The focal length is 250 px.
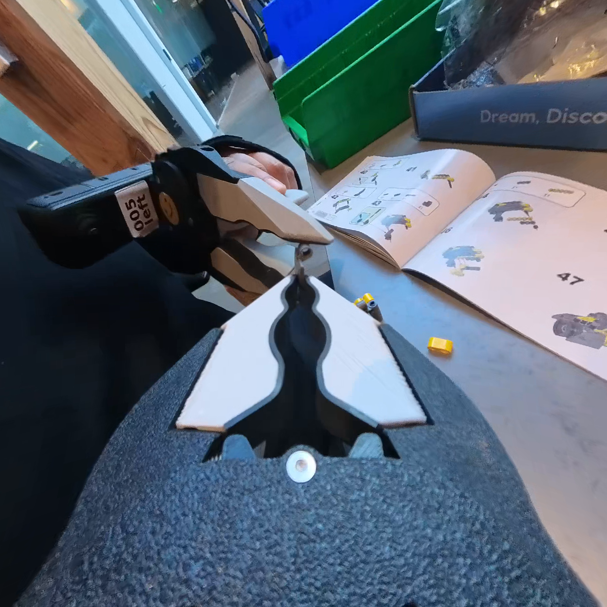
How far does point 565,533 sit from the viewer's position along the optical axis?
0.12 m

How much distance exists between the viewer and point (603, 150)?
0.689ft

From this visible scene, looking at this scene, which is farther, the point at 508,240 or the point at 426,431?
the point at 508,240

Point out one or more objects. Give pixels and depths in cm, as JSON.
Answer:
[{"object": "small yellow plastic brick", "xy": [440, 345], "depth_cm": 18.1}, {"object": "dark grey cardboard box", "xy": [509, 115], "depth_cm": 24.0}, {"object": "green plastic bin", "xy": [345, 98], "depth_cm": 33.7}, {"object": "grey table", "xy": [492, 410], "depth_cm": 15.4}]

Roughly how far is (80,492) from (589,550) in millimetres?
251

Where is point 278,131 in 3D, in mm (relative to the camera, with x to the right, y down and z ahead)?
(-281, -1921, 2847)

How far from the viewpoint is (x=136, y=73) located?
3470 mm

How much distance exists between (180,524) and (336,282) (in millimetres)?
241

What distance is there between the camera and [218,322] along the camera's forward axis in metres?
0.28

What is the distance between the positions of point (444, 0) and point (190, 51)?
647.0 centimetres

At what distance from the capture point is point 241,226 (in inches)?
7.86

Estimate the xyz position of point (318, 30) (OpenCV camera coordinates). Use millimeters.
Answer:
(33, -599, 558)

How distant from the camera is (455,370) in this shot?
0.575ft

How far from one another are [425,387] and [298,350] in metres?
0.17

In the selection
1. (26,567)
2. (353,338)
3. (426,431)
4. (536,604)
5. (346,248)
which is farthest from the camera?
(346,248)

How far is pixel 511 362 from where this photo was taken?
16.3 cm

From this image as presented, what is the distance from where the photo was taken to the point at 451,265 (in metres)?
0.20

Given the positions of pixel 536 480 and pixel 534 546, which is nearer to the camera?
pixel 534 546
